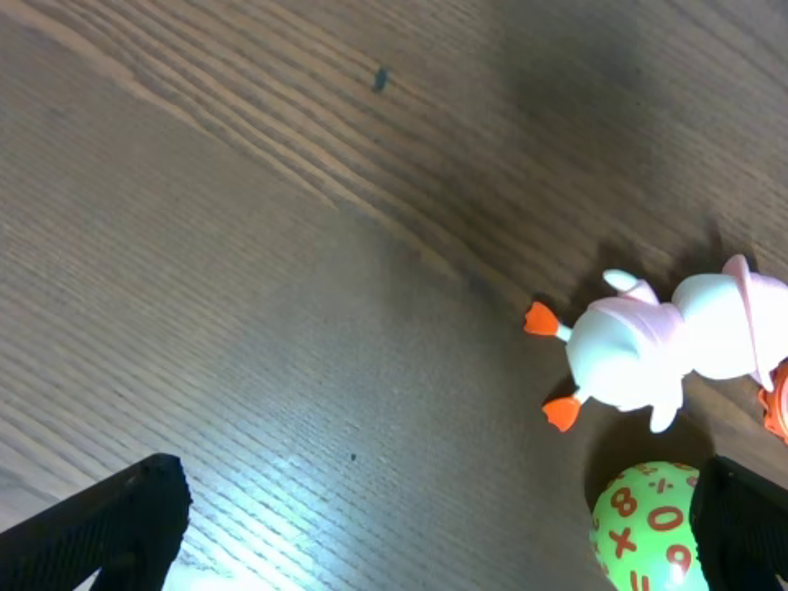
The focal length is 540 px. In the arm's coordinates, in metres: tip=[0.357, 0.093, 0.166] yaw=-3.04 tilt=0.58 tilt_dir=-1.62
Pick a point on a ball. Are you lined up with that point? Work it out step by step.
Ball: pixel (644, 540)
Going straight down, the gripper lands at: (393, 402)
Error right in the image ≈ 0.101 m
Error up in the image ≈ -0.053 m
Image right, in the arm's axes = (cos(yaw), sin(yaw)) = (cos(-3.04), sin(-3.04)) = (-0.995, -0.101)
Image up, in the arm's axes = (-sin(yaw), cos(yaw)) = (0.101, -0.995)
Move = error right × image right + error up × image up = 0.101 × (-0.995, -0.101) + (-0.053) × (0.101, -0.995) = (-0.106, 0.043) m
Target = tip + move = (0.357, 0.093) + (-0.106, 0.043) = (0.251, 0.136) m
Distance to move = √((-0.106)² + 0.043²) = 0.114 m
Lined up (within 0.02 m)? 0.114 ≥ 0.02, so no
